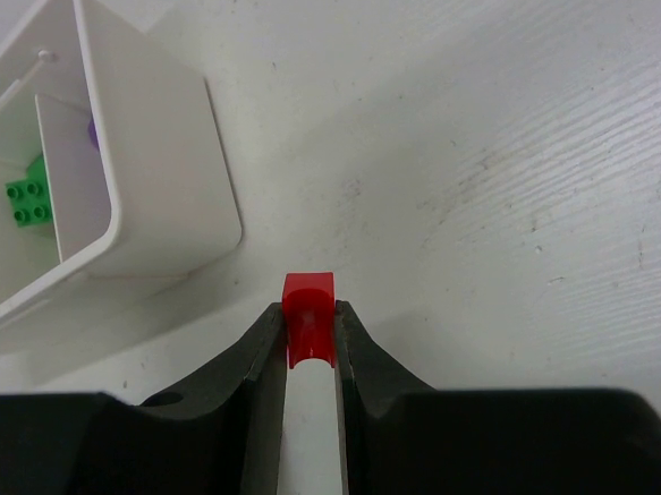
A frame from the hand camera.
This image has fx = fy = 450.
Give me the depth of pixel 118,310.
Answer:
Around 31.7 cm.
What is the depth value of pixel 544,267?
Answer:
Around 18.6 cm.
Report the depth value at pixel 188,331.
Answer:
Around 28.8 cm.
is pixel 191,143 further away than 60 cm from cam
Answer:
No.
